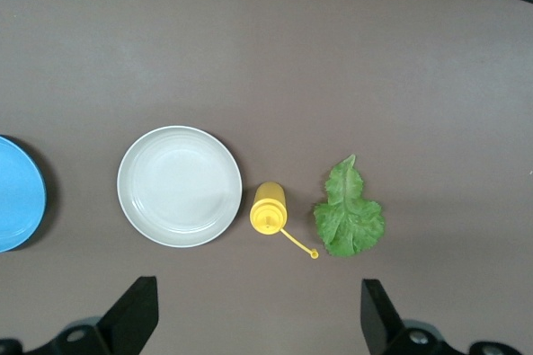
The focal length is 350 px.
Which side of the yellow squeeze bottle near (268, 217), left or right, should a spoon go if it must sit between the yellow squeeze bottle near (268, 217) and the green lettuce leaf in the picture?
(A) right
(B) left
(A)
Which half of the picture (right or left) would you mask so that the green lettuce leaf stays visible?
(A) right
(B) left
(B)
